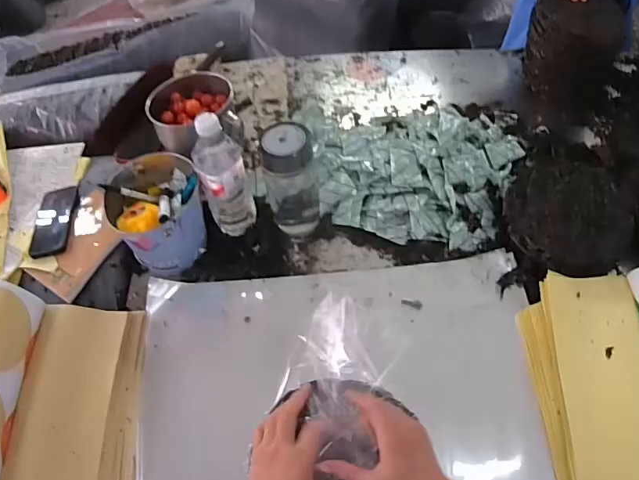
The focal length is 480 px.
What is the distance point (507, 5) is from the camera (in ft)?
4.971

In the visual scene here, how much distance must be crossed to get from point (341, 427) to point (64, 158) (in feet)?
2.365

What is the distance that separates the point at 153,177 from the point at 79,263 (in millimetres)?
183

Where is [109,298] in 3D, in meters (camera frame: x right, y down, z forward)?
(-0.318, 0.095, 0.679)

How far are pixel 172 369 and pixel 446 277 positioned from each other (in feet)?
1.324

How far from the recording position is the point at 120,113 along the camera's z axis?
817 mm

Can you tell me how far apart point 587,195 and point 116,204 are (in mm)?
710

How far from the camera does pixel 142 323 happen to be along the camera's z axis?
0.640 metres

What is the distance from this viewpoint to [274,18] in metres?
1.722

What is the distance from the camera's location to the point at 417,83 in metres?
0.971

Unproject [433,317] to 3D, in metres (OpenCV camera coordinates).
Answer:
(0.156, 0.109, 0.646)

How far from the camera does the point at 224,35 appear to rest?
98.3 centimetres

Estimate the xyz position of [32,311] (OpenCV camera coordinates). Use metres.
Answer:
(-0.413, 0.114, 0.599)

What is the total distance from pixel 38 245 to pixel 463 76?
91.5cm

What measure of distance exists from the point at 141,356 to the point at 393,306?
355mm

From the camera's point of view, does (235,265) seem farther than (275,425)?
Yes

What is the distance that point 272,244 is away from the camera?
0.731 m

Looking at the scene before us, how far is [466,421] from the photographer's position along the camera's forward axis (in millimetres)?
598

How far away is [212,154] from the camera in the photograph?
2.079ft
